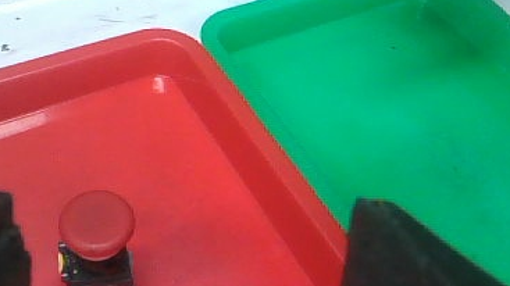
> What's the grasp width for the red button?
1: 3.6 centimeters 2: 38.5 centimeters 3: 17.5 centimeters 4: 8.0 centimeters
1
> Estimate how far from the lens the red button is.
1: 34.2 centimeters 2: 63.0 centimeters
1
